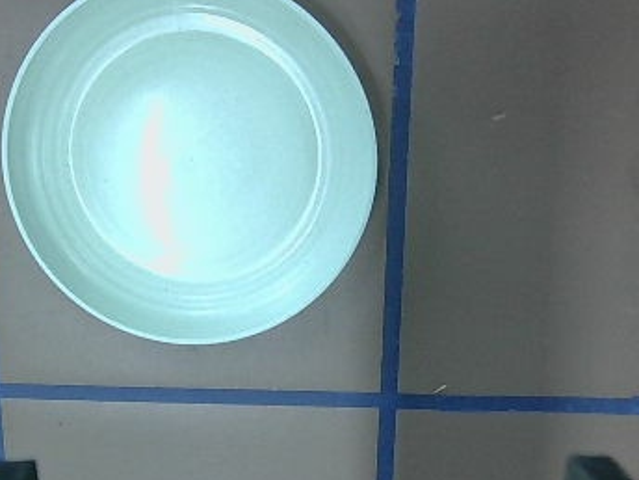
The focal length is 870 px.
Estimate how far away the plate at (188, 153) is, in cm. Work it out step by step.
Physical size ≈ 19.8 cm
Edge pixels: (2, 155), (376, 155)
Size in the image = 376 - 2 = 374 px
Depth = focal length * physical size / size in the image = 870 * 19.8 / 374 = 46.1 cm
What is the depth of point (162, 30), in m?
0.45
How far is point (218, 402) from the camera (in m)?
0.52
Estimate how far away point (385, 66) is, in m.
0.46
